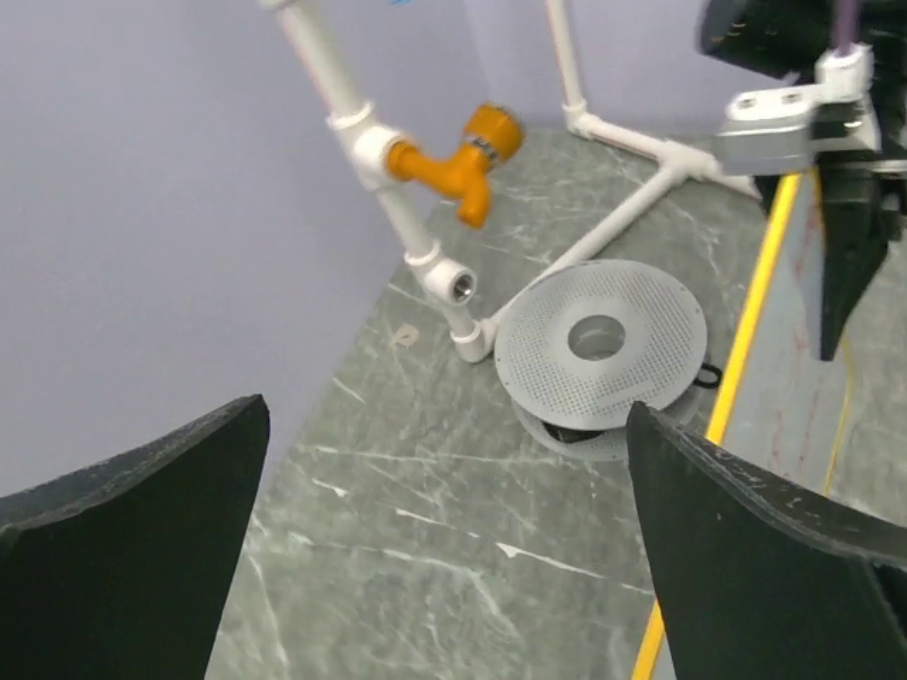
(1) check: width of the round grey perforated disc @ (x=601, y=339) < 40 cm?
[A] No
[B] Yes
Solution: [B]
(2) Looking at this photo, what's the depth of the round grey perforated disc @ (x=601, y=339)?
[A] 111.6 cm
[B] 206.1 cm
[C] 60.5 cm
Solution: [C]
